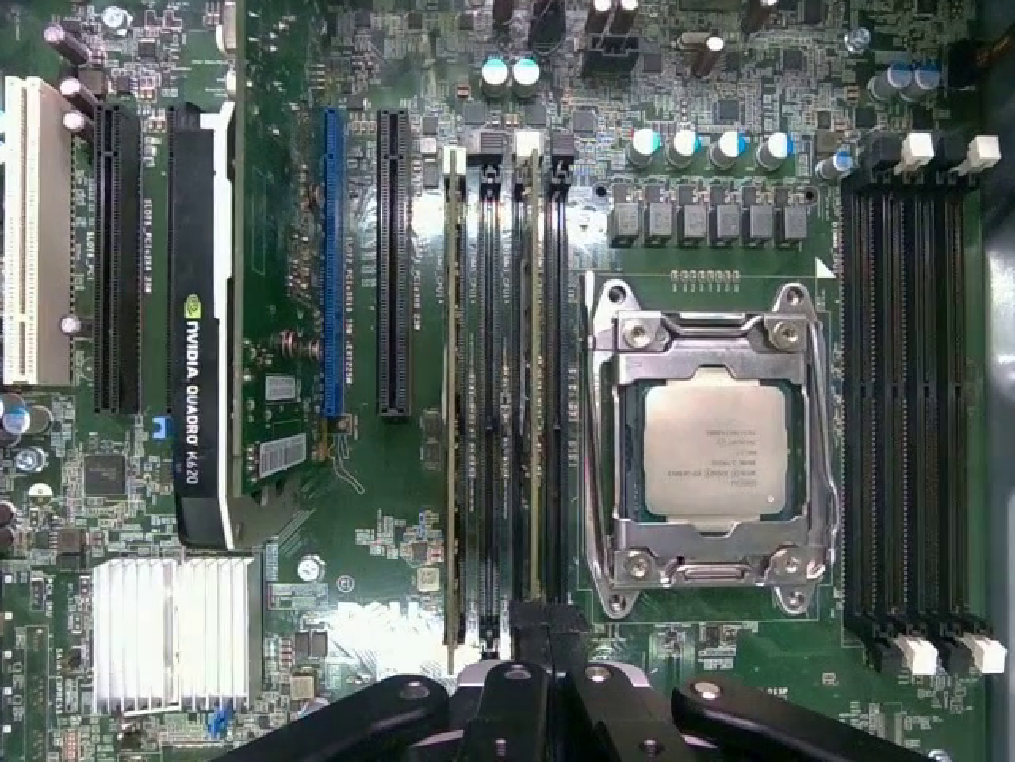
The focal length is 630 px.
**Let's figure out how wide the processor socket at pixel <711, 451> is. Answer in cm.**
Close to 4.5 centimeters.

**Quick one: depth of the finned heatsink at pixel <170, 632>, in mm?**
Estimated at 177 millimeters.

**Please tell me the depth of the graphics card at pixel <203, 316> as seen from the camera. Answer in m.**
Depth: 0.120 meters.

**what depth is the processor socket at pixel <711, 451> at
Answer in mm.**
Roughly 187 millimeters from the viewpoint.

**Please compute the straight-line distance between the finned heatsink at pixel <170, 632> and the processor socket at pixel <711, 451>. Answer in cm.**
Around 16.5 centimeters, point to point.

